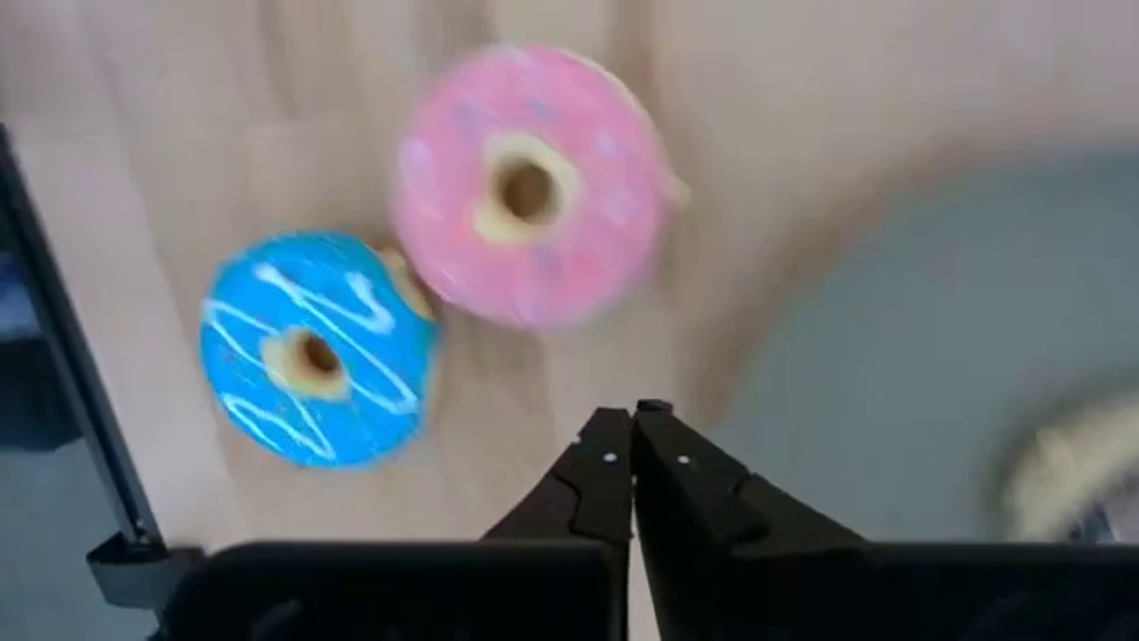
**Is the pink donut @ (527, 116) more than 0.04 meters in width? (yes/no)**
Yes.

**Does the blue donut @ (306, 285) stretch wider than 0.19 meters? (yes/no)**
No.

**depth from camera for the round grey plate @ (963, 328)
In metres, please. Tell me briefly.**
The range from the camera to the round grey plate @ (963, 328) is 0.185 meters.

**What is the distance between the camera and the pink donut @ (527, 116)? In metres, please. Tell me briefly.**
The camera sees the pink donut @ (527, 116) at a depth of 0.163 meters.

